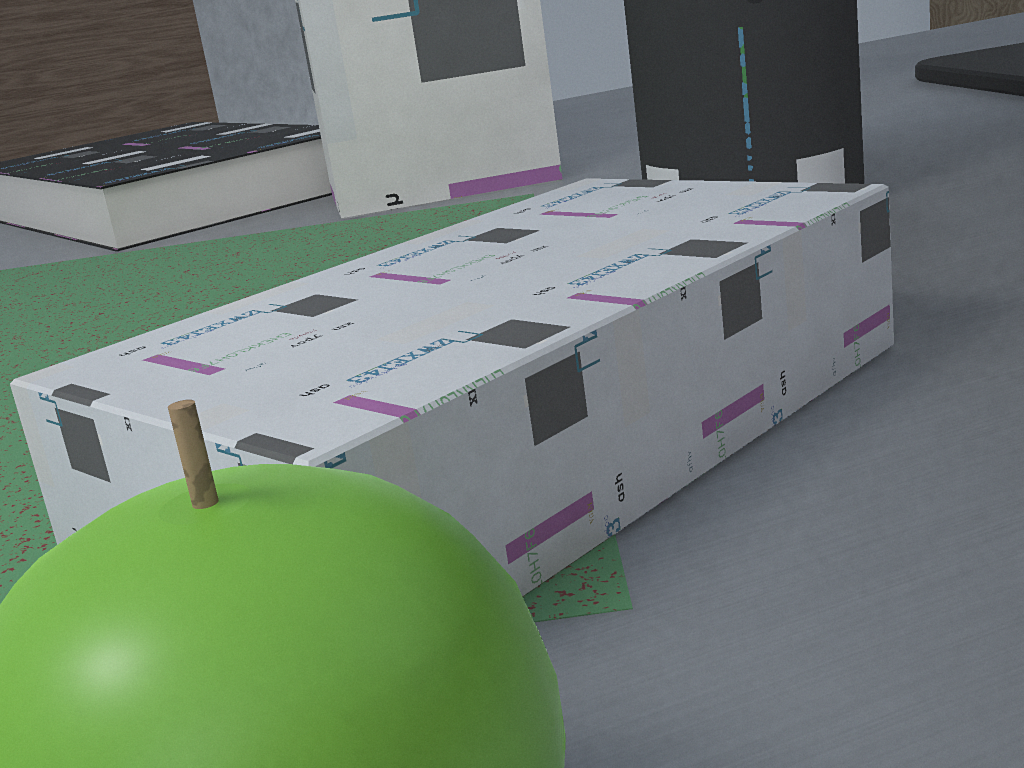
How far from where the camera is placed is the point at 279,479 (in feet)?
0.394

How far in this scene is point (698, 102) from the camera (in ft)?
1.354

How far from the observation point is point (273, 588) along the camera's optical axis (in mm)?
103

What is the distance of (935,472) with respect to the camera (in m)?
0.227

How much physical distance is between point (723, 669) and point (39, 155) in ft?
2.138

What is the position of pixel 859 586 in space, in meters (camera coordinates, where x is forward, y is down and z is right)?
(0.192, 0.032, 0.055)

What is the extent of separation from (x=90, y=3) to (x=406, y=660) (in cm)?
221.3

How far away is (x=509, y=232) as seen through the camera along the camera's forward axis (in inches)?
11.28

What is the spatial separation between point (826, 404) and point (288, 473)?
0.558 ft

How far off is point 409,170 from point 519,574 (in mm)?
377

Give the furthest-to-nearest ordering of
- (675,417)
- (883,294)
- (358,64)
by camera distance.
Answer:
1. (358,64)
2. (883,294)
3. (675,417)

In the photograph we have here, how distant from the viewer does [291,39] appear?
551.6 centimetres

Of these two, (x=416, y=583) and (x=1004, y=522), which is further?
(x=1004, y=522)

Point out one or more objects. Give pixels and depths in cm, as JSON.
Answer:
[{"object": "book", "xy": [163, 182], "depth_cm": 56.5}]

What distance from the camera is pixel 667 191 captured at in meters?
0.306

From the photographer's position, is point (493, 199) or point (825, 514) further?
point (493, 199)

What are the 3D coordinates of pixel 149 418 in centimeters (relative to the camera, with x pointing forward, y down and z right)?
(19.4, 0.6, -5.8)

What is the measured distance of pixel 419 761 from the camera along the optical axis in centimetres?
10.0
